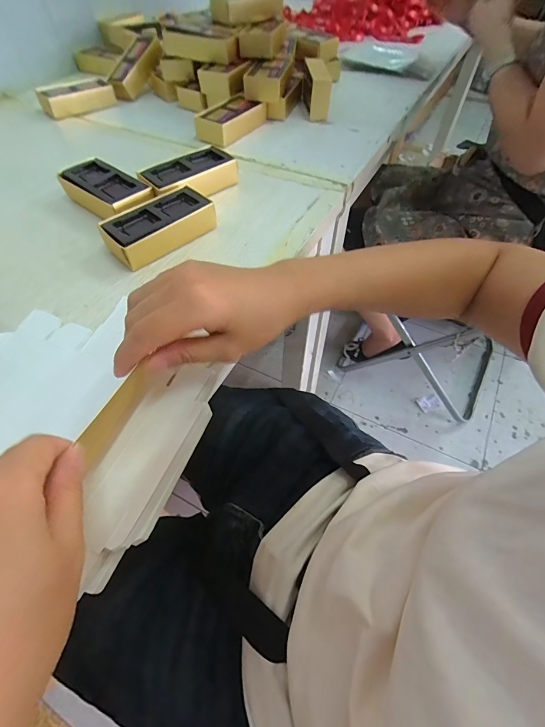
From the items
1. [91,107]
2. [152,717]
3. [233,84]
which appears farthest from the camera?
[91,107]

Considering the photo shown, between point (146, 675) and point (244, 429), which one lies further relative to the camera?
point (244, 429)

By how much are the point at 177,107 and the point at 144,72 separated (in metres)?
0.091

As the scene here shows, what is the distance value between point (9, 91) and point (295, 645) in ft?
3.242

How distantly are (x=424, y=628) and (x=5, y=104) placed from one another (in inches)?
38.30

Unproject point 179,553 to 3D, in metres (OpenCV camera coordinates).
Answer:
(-0.094, 0.192, 0.354)

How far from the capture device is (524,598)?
6.53 inches

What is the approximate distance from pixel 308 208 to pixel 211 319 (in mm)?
302

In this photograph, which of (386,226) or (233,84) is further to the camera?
(386,226)

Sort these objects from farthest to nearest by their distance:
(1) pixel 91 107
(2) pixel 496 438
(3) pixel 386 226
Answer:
(2) pixel 496 438 > (3) pixel 386 226 > (1) pixel 91 107

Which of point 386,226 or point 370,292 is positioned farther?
point 386,226

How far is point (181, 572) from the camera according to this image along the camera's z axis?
34.5cm

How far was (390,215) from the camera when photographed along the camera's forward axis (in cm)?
79.0

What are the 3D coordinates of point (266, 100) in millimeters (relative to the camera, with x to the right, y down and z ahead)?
(-10, -421, 561)

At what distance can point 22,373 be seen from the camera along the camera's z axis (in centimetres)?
27.3

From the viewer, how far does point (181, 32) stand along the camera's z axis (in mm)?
561

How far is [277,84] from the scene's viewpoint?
1.733 ft

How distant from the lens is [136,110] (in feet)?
2.053

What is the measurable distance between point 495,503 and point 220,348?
181 mm

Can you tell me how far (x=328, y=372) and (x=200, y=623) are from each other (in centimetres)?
90.4

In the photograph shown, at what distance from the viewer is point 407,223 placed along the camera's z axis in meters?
0.768

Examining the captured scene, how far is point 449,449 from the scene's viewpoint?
1.004 m

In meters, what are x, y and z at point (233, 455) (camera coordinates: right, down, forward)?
(-0.047, 0.111, 0.425)
